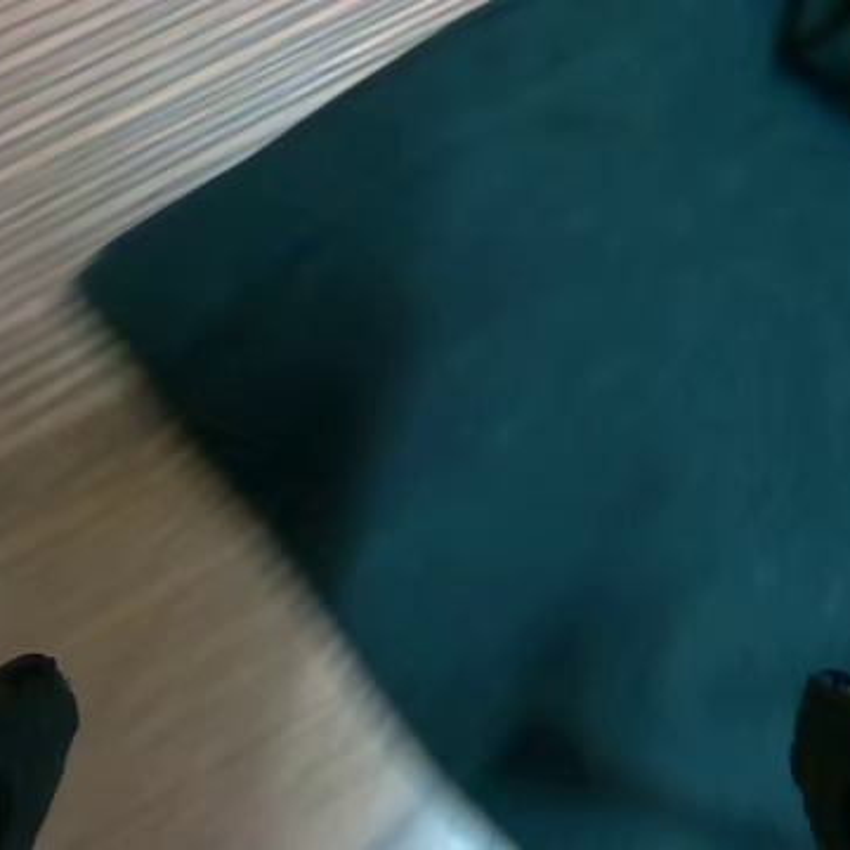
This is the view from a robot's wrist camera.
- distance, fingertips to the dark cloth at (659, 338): 3.9 in
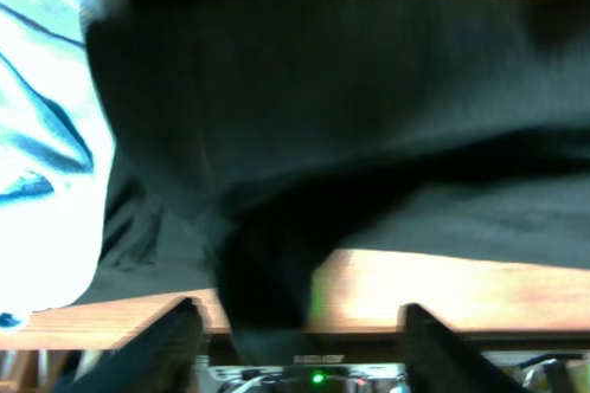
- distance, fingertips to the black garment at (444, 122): 2.9 in
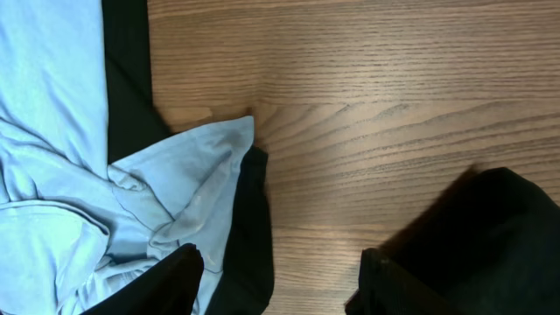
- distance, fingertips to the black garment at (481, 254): 9.9 in
